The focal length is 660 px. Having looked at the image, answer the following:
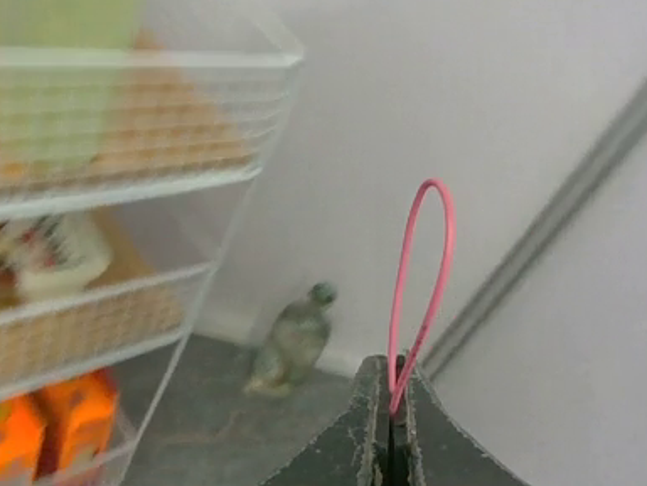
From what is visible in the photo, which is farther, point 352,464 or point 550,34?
point 550,34

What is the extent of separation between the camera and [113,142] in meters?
0.343

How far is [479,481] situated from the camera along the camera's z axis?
77 millimetres

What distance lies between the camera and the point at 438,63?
640 millimetres

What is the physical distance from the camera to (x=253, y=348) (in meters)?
0.846

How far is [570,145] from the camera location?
68.0 centimetres

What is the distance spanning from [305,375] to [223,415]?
105 millimetres

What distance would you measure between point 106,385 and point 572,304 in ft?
1.444

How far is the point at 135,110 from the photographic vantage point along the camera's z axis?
1.111ft

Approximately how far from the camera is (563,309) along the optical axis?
0.654 metres

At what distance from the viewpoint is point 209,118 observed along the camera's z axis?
38.5 centimetres

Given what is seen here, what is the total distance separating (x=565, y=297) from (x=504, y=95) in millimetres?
215

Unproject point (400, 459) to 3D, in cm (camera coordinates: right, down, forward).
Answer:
(1.1, 3.0, 8.8)

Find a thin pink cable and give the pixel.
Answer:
[420,272]

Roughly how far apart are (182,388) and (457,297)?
0.348m

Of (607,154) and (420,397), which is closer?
(420,397)

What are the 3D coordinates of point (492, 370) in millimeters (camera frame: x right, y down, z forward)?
(196, 147, 740)

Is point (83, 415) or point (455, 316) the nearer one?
point (83, 415)
